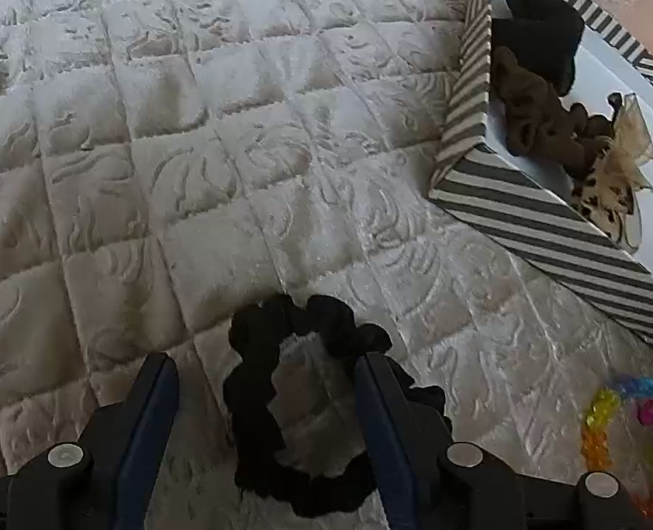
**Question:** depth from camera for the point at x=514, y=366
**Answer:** 0.163 m

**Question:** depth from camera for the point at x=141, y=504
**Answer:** 0.075 m

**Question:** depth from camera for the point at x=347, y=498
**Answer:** 0.110 m

